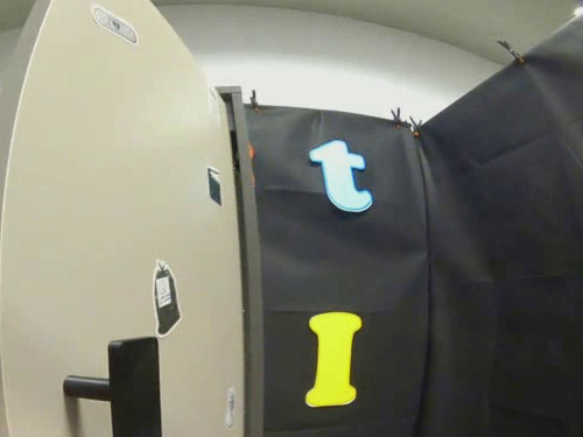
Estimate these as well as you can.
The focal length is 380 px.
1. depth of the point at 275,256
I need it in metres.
0.964 metres.
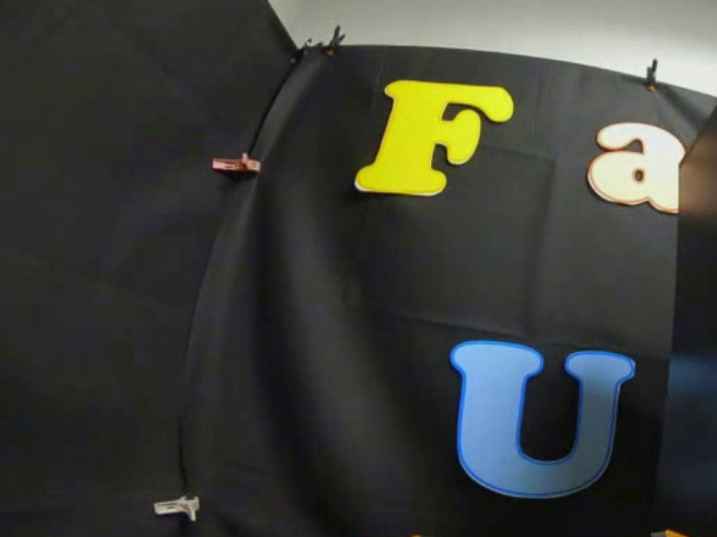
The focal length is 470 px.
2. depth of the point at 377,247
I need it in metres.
0.832 metres.
